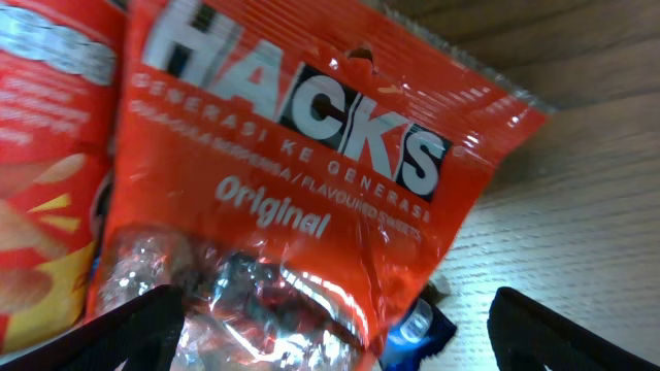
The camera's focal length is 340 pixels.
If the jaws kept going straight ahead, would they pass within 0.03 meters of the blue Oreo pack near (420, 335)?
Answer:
no
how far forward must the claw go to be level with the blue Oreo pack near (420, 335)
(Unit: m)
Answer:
approximately 0.014 meters
